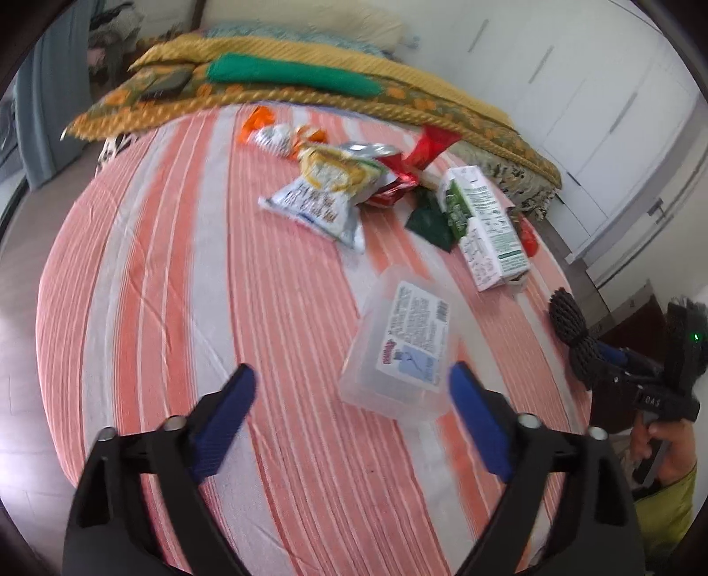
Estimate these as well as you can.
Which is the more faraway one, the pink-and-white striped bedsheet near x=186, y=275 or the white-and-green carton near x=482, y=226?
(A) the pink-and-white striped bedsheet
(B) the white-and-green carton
B
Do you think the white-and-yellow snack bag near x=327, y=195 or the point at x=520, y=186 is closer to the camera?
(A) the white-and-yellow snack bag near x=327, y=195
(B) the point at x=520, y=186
A
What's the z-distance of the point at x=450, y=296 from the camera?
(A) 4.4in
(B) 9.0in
B
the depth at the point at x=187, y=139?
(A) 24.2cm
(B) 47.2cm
A
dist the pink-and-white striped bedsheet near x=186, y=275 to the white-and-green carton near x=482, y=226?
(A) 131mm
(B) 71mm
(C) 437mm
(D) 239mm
D
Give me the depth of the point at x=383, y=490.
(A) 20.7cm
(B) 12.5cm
B
